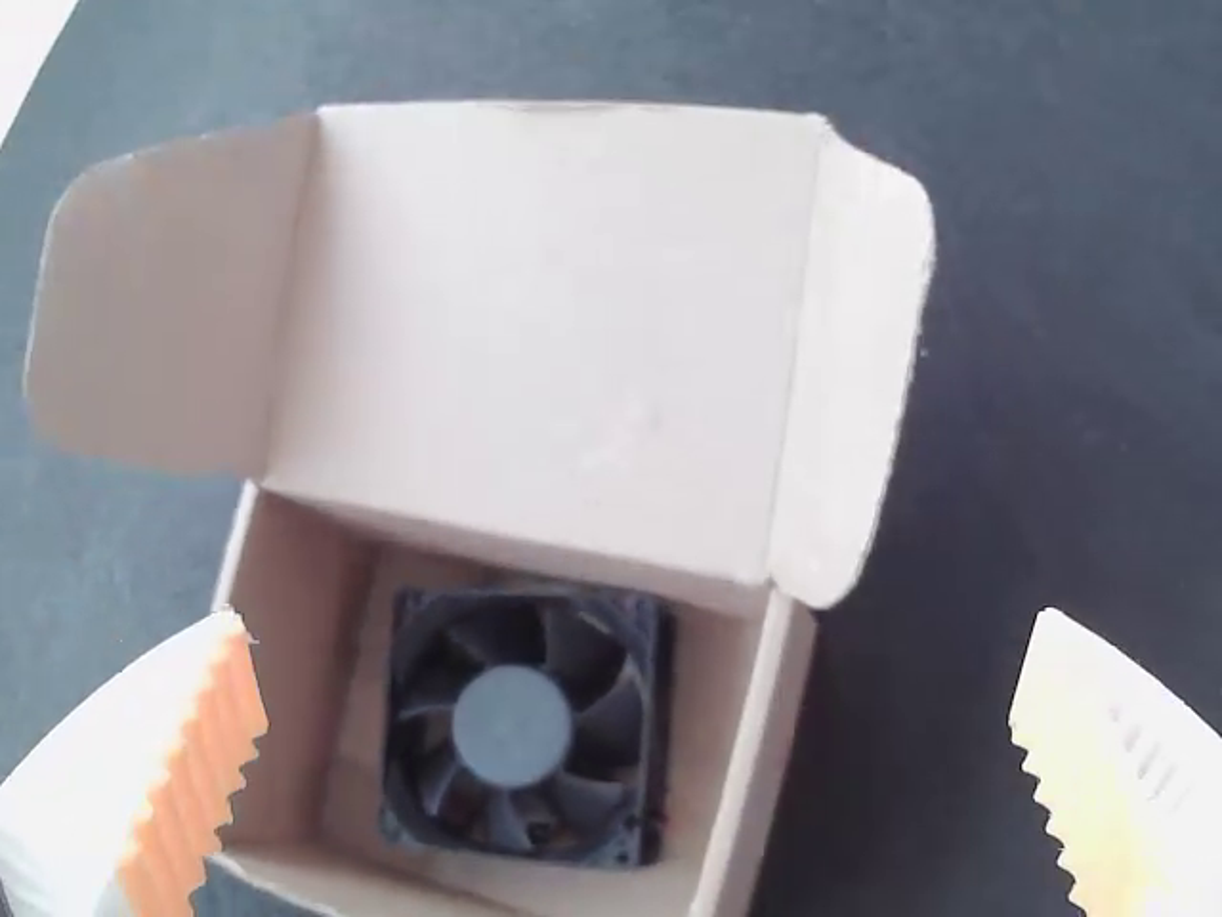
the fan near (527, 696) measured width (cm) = 9.5
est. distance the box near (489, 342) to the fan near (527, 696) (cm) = 11.6
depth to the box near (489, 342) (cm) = 29.3
